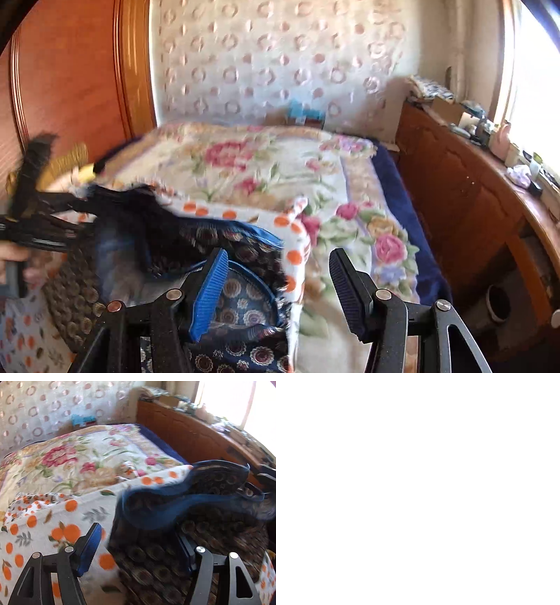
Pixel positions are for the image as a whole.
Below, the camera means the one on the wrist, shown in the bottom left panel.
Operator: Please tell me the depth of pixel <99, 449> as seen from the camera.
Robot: Approx. 72.6 cm.
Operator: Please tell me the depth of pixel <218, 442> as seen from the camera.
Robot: Approx. 90.3 cm.
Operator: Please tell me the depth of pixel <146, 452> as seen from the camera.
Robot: Approx. 77.6 cm.
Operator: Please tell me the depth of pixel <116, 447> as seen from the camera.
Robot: Approx. 76.4 cm.
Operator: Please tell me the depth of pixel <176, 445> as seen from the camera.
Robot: Approx. 131.1 cm.
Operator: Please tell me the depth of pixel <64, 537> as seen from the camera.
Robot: Approx. 12.8 cm.
